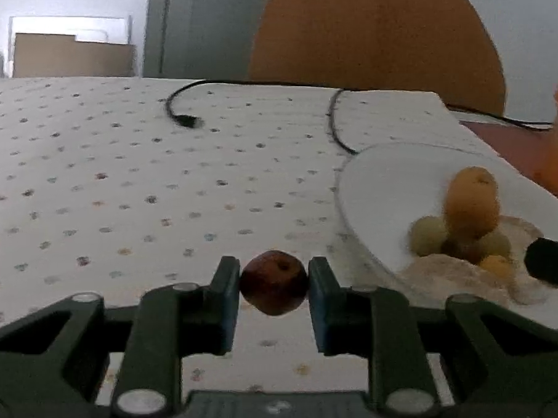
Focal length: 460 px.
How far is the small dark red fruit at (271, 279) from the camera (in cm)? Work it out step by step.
Physical span ≈ 2.1 cm
Opposite edges: (261, 254), (286, 313)
Span in pixels = sqrt((286 - 261)^2 + (313 - 254)^2) = 64 px
Depth = focal length * physical span / span in pixels = 460 * 2.1 / 64 = 15.1 cm
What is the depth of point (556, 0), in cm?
90.2
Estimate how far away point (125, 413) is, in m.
0.056
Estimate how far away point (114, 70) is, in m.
1.536
